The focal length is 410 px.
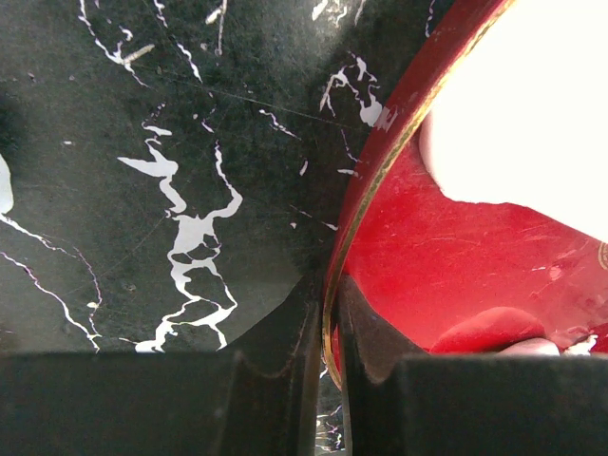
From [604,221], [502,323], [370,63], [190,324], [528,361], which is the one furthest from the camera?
[502,323]

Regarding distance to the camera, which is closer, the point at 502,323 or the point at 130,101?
the point at 130,101

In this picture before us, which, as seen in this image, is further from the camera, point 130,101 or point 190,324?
point 190,324

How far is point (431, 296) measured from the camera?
159 millimetres

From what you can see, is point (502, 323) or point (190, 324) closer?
point (190, 324)

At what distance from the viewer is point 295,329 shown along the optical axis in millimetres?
91

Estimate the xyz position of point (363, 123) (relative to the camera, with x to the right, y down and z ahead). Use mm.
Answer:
(16, -27, 106)

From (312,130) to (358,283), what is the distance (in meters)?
0.06

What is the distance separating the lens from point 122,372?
3.4 cm

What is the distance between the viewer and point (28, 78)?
3.49 inches

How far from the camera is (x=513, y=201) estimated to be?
116mm

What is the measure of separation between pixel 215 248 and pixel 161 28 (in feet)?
0.22

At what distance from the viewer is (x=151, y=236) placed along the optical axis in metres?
0.12

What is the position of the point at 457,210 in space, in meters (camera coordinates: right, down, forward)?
(0.048, -0.006, 0.126)

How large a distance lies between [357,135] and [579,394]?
0.287 ft

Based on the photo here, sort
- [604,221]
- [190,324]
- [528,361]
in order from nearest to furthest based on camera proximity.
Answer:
1. [528,361]
2. [604,221]
3. [190,324]

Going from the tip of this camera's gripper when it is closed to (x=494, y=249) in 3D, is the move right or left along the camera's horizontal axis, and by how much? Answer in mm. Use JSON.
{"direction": "right", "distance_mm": 60}

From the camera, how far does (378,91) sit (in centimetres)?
10.0

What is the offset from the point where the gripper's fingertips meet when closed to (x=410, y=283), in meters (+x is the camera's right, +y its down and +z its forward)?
(0.031, 0.002, 0.001)

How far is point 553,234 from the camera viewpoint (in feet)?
0.46

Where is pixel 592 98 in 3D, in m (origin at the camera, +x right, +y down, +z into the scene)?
(0.071, -0.032, 0.095)

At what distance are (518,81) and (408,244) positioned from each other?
0.06 metres

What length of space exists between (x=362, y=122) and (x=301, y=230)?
41 millimetres

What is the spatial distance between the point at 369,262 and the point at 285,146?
0.05 m

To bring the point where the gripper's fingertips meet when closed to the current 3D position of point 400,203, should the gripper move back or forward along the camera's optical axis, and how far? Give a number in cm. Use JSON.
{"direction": "back", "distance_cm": 2.9}

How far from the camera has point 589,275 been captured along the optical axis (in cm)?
16.5

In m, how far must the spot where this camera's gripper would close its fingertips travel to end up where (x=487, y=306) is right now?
0.08
